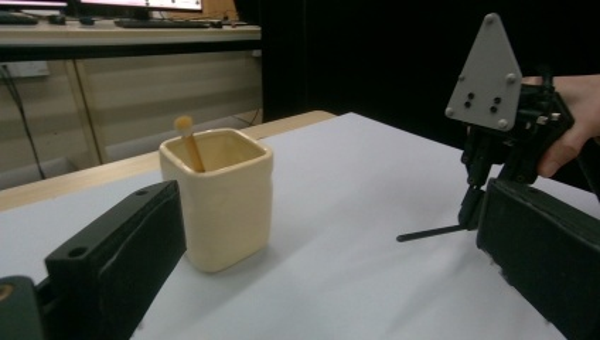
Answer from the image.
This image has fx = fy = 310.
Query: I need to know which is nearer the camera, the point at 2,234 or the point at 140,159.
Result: the point at 2,234
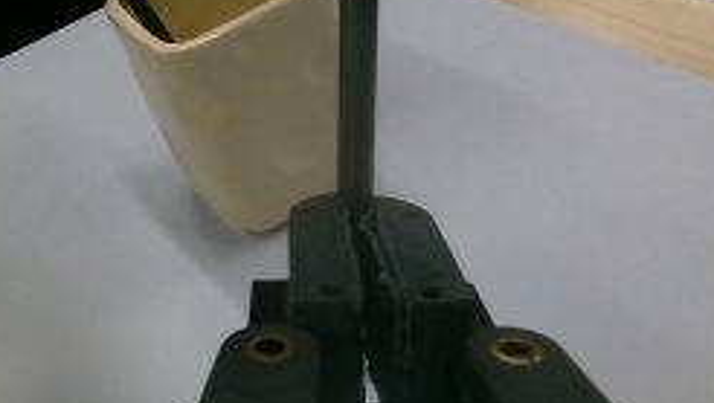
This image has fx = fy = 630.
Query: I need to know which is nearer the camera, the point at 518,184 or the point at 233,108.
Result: the point at 233,108
